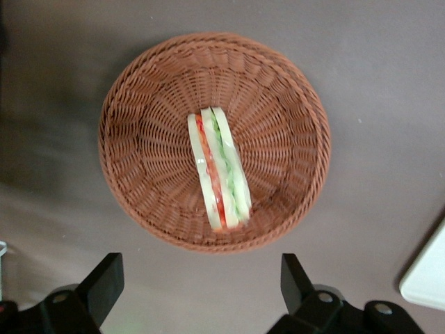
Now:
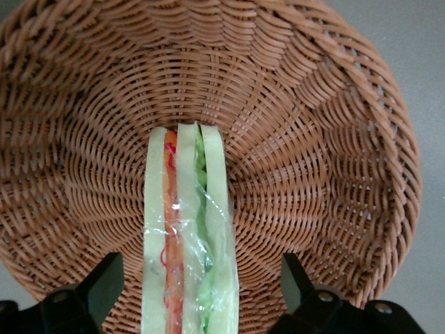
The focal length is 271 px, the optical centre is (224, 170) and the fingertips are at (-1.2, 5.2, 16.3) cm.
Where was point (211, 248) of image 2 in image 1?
[229, 162]
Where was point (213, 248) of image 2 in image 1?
[230, 162]
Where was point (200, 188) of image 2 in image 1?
[218, 137]
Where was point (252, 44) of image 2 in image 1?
[229, 62]
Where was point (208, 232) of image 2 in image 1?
[226, 156]
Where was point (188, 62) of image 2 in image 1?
[199, 78]
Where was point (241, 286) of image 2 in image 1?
[255, 201]
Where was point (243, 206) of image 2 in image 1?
[244, 148]
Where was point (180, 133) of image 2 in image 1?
[202, 114]
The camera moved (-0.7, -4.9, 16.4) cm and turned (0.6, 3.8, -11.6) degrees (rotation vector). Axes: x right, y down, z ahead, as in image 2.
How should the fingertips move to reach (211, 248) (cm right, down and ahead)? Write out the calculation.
Match in image 1: (229, 162)
Lens distortion: small
With the camera's turn undone = (229, 162) rotated by (-0.6, -3.8, 11.6) degrees = (212, 164)
Parallax in y = 164 − 248 = -84 px
Pixels from centre = 164 − 170 = -6 px
Depth = (focal length × move down − pixels from centre × move ahead) / parallax = (271 × (-4.9) − (-6) × 16.4) / (-84) = (-1327.9 − (-98.4)) / (-84) = -1229.5 / (-84) = 14.6 cm
Right of the camera = (x − centre x) × depth / focal length = (211 − 224) × 14.6 / 271 = -0.7 cm
Down from the camera = (y − centre y) × depth / focal length = (248 − 170) × 14.6 / 271 = 4.2 cm
From the fingertips = (right, down, depth) − fingertips = (-0.7, 4.2, 14.6) − (-1.2, 5.2, 16.3) = (0.5, -1.0, -1.7) cm
Would closing now pinch that exact spot? maybe
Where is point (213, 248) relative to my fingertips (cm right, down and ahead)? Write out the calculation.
Match in image 1: (230, 162)
Lens distortion: small
With the camera's turn undone = (230, 162) rotated by (-0.6, -3.8, 11.6) degrees = (213, 164)
Parallax in y = 164 − 248 = -84 px
Pixels from centre = 164 − 170 = -6 px
Depth = (focal length × move down − pixels from centre × move ahead) / parallax = (271 × (-4.9) − (-6) × 16.4) / (-84) = (-1327.9 − (-98.4)) / (-84) = -1229.5 / (-84) = 14.6 cm
Right of the camera = (x − centre x) × depth / focal length = (213 − 224) × 14.6 / 271 = -0.6 cm
Down from the camera = (y − centre y) × depth / focal length = (248 − 170) × 14.6 / 271 = 4.2 cm
From the fingertips = (right, down, depth) − fingertips = (-0.6, 4.2, 14.6) − (-1.2, 5.2, 16.3) = (0.6, -1.0, -1.7) cm
Would closing now pinch that exact spot? maybe
